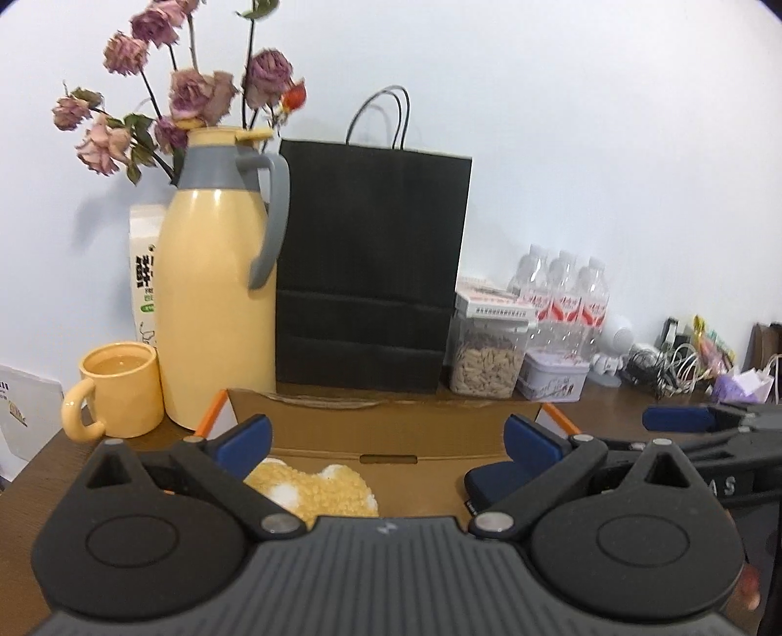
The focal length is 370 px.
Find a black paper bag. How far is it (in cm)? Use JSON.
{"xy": [367, 263], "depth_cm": 47.3}
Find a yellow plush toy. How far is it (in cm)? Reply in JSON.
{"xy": [337, 491], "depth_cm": 24.0}
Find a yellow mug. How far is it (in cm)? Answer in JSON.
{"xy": [120, 389], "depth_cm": 29.4}
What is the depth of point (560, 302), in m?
0.576
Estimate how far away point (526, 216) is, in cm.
57.7
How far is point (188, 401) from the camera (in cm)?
34.0
